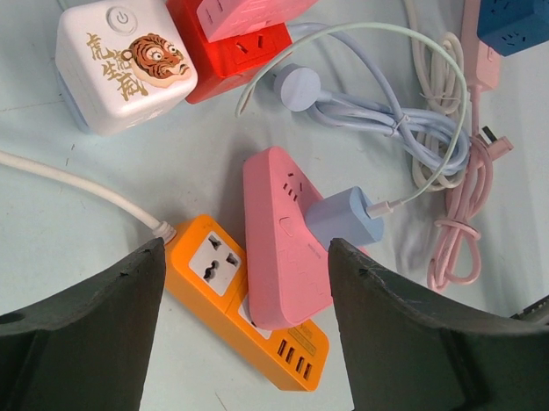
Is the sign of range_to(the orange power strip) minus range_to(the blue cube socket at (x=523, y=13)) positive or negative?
negative

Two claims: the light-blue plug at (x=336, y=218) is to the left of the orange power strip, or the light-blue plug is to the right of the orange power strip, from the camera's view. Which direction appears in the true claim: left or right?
right

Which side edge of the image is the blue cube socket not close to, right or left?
left

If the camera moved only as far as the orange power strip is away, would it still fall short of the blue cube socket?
yes

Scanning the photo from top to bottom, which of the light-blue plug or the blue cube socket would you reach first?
the blue cube socket

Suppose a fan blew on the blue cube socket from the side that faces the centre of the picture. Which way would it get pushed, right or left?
right

